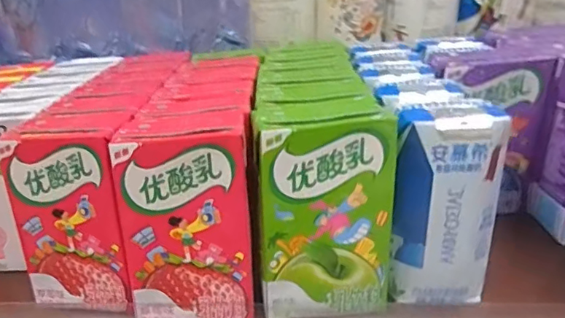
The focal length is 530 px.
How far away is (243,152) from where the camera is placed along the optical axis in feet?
0.816

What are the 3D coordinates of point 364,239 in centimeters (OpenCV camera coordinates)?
(4.0, 4.1, 27.5)

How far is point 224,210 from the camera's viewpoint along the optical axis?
0.255 meters

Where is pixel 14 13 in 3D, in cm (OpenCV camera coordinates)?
(-27.4, -14.9, 51.8)

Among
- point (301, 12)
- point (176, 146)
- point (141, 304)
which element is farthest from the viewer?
point (301, 12)

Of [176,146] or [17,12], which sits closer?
[176,146]

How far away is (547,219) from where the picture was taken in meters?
0.375

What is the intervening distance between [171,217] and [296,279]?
0.073 metres

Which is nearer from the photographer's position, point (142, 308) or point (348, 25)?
point (142, 308)

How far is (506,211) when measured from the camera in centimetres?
40.1

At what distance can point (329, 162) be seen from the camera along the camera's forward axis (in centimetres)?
26.1

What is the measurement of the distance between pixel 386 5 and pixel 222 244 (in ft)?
1.119

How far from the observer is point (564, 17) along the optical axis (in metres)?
0.523

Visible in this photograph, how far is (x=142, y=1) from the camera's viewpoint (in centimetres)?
52.1

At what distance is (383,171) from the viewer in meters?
0.266

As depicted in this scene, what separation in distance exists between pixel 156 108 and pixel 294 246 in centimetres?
11.4

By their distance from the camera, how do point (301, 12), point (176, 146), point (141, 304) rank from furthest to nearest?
point (301, 12) > point (141, 304) > point (176, 146)

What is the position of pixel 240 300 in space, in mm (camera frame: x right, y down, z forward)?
(-22, 74, 271)

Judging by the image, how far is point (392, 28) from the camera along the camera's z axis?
20.70 inches

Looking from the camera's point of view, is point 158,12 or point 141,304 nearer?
point 141,304

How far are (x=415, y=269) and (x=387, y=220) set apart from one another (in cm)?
3.6

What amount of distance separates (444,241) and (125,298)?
0.562 ft

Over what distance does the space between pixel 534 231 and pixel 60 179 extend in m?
0.310
